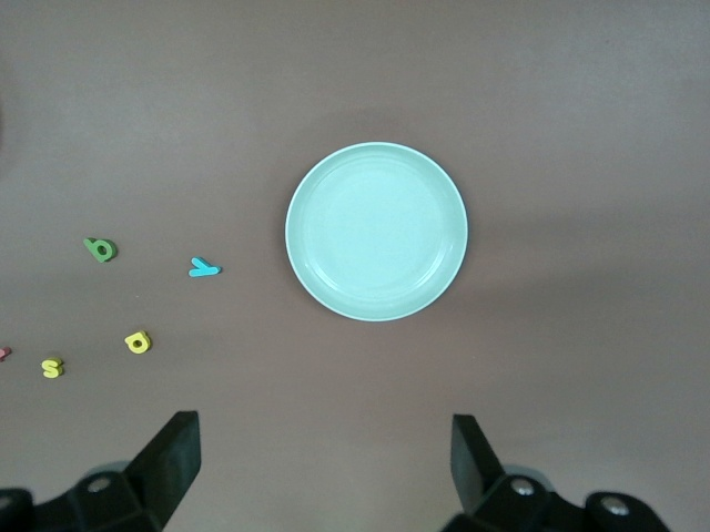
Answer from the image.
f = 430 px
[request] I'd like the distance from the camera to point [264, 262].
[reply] 50 cm
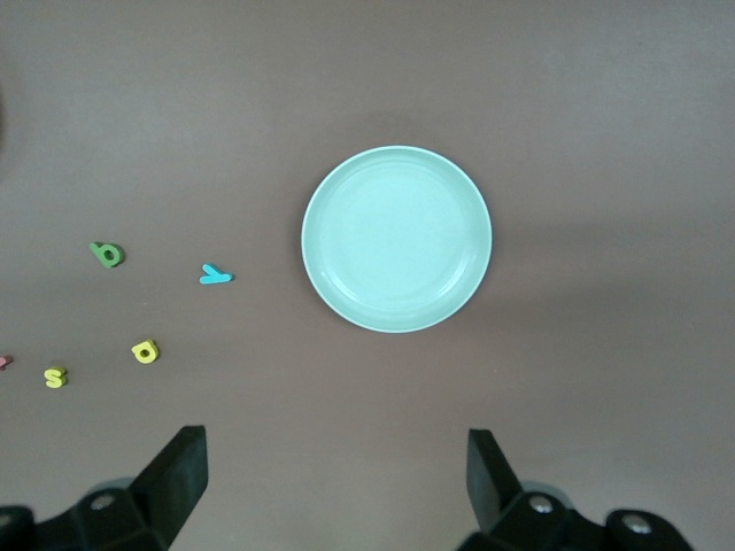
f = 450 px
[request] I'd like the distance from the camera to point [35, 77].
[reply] 45 cm
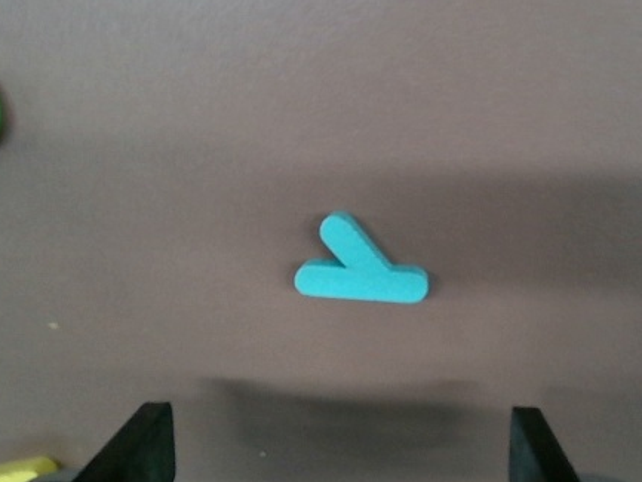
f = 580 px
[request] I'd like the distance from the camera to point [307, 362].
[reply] 17 cm
